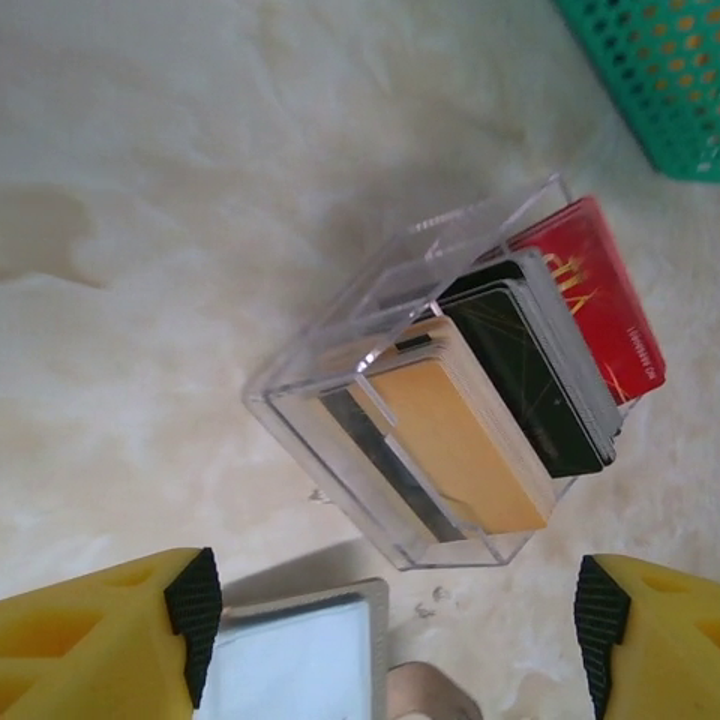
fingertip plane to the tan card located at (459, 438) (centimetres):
9.5
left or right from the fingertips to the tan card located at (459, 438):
right
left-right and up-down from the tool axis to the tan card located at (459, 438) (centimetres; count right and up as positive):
(2.0, -3.5)
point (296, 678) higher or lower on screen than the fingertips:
lower
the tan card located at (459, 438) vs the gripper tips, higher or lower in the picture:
higher
